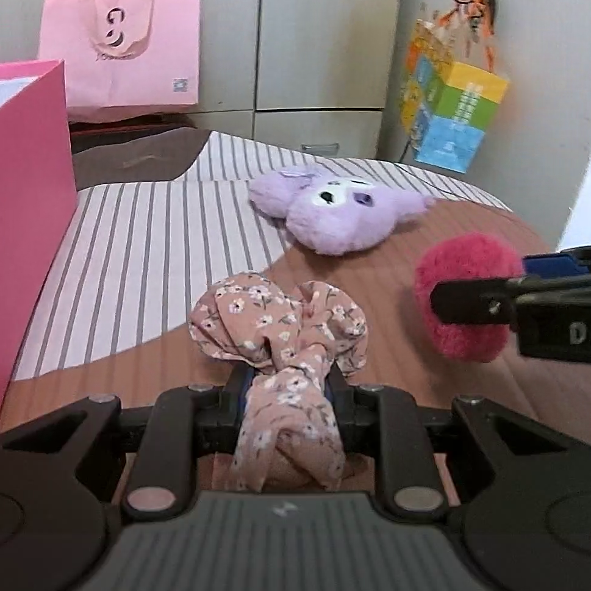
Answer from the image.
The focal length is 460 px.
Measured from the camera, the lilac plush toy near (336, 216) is 26.2 centimeters away.
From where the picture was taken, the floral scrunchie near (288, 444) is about 9.3 centimeters away.
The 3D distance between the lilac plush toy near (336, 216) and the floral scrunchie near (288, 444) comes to 18.4 centimeters.
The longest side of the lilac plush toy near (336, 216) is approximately 10.2 centimeters.
